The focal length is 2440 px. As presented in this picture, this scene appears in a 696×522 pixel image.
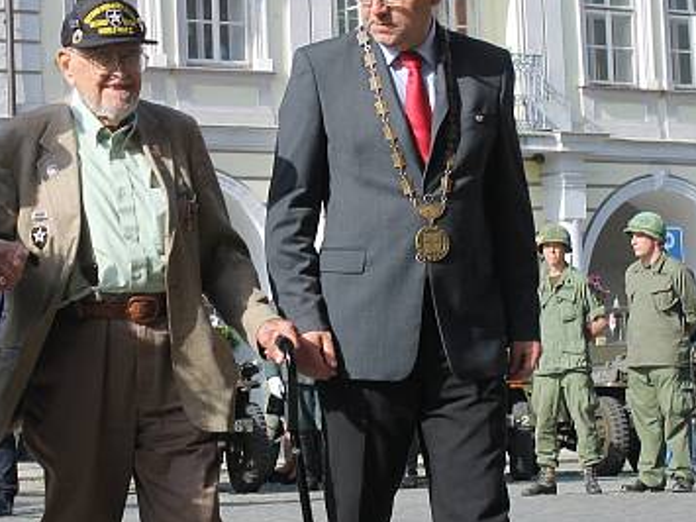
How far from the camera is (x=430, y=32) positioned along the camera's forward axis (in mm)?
6696

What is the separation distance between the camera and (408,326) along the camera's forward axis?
21.1 ft

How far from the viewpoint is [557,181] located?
34502mm

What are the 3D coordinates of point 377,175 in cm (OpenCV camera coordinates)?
(8, -23, 654)

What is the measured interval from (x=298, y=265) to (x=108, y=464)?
2.47 feet

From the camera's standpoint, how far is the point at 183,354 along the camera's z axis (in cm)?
624

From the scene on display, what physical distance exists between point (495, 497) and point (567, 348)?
12.1 meters

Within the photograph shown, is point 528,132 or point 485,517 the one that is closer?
point 485,517

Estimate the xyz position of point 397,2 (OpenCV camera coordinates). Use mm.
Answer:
(131, -689, 6536)

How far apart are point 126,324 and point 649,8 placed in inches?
1197

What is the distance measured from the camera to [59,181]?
6.30 meters

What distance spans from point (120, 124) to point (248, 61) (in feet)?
84.4

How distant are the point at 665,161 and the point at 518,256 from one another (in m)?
29.7

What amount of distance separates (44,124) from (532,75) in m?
28.3

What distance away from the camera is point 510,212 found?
22.0 ft

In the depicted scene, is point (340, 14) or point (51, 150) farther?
point (340, 14)

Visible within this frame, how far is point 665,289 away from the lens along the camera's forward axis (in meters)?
18.5

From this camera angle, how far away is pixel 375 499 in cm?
654

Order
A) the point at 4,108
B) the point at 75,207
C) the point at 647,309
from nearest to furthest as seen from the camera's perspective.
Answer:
the point at 75,207, the point at 647,309, the point at 4,108

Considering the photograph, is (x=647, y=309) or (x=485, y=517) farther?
(x=647, y=309)

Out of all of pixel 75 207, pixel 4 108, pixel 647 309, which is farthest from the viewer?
pixel 4 108

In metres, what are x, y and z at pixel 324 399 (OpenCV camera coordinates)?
(-0.06, 0.37, 6.59)

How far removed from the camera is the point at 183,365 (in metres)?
6.23
